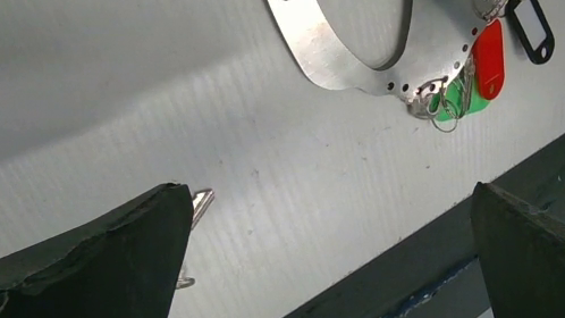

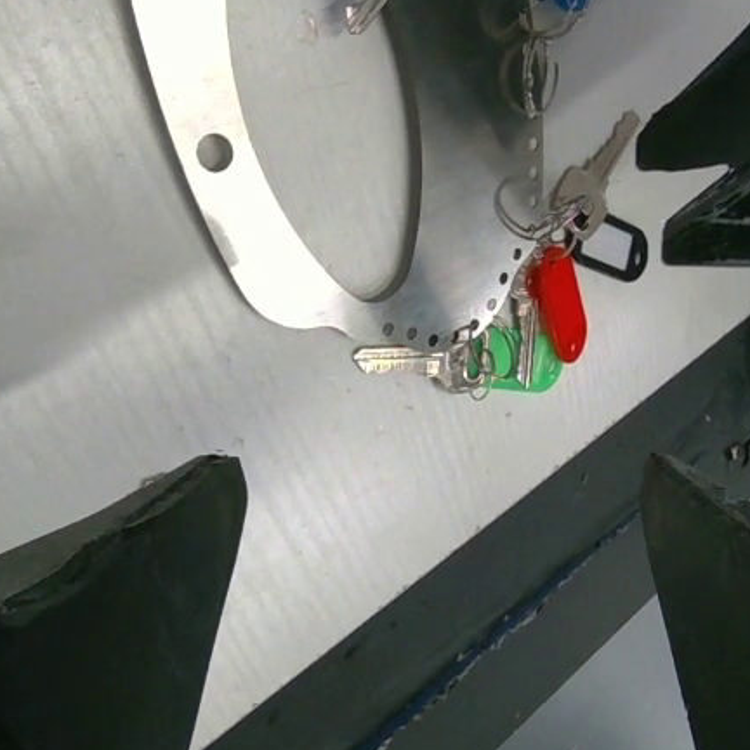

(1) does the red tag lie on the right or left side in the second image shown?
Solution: right
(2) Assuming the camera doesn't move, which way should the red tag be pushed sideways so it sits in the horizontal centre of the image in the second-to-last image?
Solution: left
